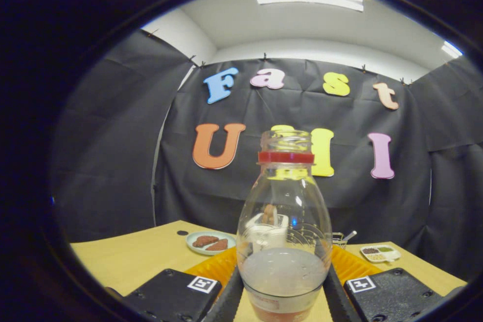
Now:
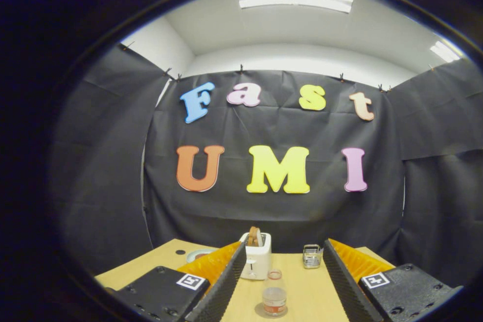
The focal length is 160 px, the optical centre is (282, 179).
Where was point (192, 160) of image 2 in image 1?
[210, 137]
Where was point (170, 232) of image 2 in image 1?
[177, 212]
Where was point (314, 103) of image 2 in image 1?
[338, 89]
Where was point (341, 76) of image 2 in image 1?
[363, 67]
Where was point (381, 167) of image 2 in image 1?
[408, 156]
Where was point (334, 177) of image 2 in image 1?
[360, 162]
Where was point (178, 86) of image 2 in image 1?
[202, 71]
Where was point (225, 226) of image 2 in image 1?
[238, 208]
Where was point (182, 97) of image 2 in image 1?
[205, 81]
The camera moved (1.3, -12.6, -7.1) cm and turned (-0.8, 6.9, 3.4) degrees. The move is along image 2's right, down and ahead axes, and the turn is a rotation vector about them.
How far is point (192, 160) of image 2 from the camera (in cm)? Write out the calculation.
Same point in image 1: (210, 137)
Lens distortion: too large to triangulate
Depth by eye ≈ 84.4 cm
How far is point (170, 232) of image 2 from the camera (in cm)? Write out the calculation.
Same point in image 1: (177, 212)
Lens distortion: too large to triangulate
Depth by eye ≈ 78.7 cm
